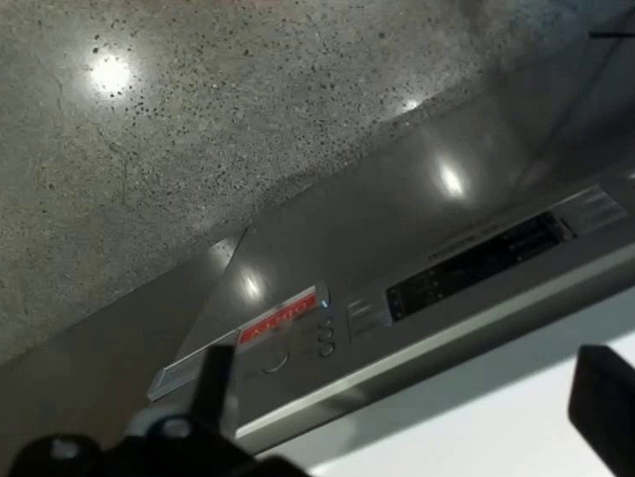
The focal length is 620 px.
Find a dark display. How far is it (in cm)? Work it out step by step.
Location: (519, 243)
Edges: (389, 305), (557, 225)
Span in pixels = sqrt((557 - 389)**2 + (305 - 225)**2) = 186 px
Real span ~ 11.5 cm
Depth = focal length * real span / span in pixels = 620 * 11.5 / 186 = 38.3 cm
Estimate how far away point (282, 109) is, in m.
1.09
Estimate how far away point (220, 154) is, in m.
1.14
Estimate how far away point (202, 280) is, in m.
0.91
